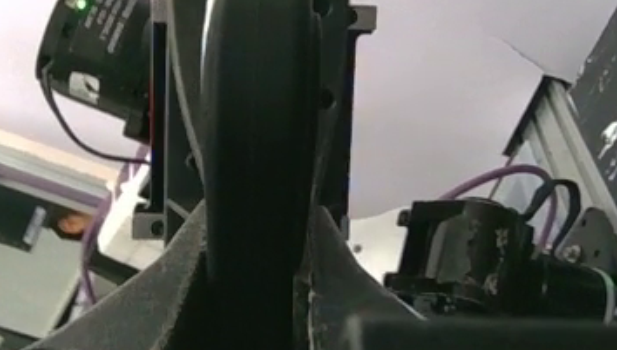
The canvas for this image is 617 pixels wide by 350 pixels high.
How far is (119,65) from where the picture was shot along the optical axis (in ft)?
1.058

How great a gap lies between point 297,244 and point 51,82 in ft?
0.853

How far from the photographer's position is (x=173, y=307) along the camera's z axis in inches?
3.58

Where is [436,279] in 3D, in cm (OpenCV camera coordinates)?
(7.9, 6.4, 47.3)

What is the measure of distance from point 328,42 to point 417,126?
0.558m

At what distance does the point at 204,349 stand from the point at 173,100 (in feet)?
0.569

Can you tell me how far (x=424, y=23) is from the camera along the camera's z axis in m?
0.734

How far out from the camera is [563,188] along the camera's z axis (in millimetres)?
660

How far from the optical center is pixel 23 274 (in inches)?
129.79

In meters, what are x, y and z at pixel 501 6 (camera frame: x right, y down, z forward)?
(0.184, -0.162, 0.716)

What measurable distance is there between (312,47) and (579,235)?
21.29 inches

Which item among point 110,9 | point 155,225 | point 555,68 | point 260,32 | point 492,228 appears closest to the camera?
point 260,32

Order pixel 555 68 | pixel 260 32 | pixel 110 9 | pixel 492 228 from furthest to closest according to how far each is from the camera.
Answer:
pixel 555 68 → pixel 492 228 → pixel 110 9 → pixel 260 32

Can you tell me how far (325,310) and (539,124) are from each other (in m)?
0.713

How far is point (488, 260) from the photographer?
466 millimetres

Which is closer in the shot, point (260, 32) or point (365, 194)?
point (260, 32)

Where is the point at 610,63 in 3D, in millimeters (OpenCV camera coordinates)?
(260, -96, 644)

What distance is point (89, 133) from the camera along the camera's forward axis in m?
0.783

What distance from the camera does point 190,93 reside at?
242 mm

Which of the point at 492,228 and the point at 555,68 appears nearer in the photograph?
the point at 492,228

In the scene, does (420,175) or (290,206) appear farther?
(420,175)

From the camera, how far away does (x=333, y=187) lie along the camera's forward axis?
0.268 metres

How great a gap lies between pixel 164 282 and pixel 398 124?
2.321 ft
